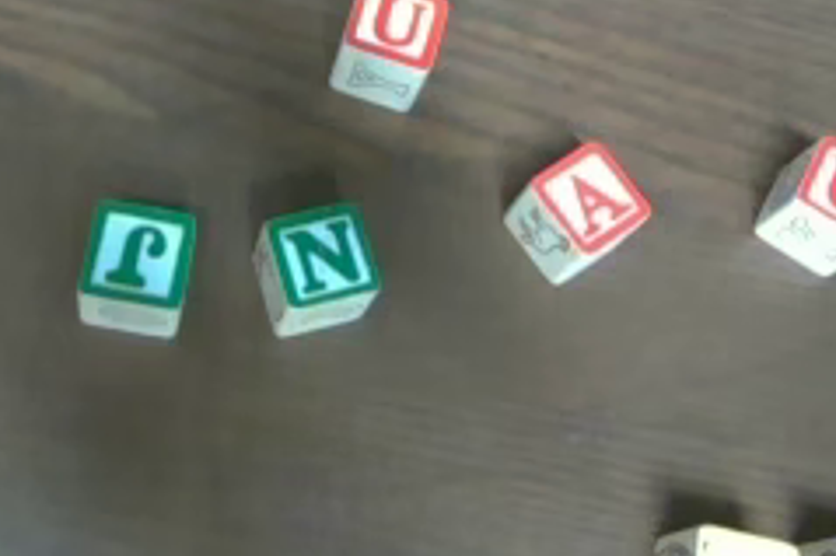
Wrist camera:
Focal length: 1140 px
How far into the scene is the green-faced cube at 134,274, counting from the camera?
32.8 cm

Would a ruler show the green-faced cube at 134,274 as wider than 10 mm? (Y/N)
Y

